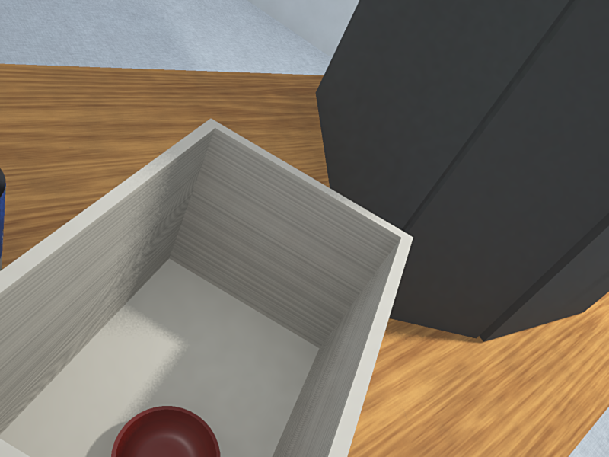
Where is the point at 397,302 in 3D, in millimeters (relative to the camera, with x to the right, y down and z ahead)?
(107, 84, 589)

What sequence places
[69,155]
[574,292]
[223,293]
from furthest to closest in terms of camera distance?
[574,292] > [69,155] > [223,293]

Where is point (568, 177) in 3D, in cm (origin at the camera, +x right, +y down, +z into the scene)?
(24.5, -4.8, 47.8)

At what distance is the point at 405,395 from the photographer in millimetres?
534

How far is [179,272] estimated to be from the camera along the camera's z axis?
0.53 m

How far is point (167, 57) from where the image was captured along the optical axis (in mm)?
2252

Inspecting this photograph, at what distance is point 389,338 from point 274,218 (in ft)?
0.72

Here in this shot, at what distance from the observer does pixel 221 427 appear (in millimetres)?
427

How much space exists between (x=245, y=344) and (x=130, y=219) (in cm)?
18.8

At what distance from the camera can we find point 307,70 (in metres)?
2.77

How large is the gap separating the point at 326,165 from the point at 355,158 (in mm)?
111

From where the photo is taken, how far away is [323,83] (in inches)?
36.77

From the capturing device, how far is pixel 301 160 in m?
0.78

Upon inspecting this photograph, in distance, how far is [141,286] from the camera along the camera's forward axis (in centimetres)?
49.1

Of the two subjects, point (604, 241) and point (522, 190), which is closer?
point (522, 190)

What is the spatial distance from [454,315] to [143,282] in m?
0.36

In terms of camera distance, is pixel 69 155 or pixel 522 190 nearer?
pixel 522 190

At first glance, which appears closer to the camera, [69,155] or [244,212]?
[244,212]

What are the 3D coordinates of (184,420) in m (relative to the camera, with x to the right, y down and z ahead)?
(-0.094, 0.151, 0.405)

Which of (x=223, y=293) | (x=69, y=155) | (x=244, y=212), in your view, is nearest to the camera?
(x=244, y=212)

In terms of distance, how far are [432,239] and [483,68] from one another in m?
0.17

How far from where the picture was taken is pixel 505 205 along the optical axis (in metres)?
0.50

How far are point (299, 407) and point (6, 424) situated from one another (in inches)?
8.57
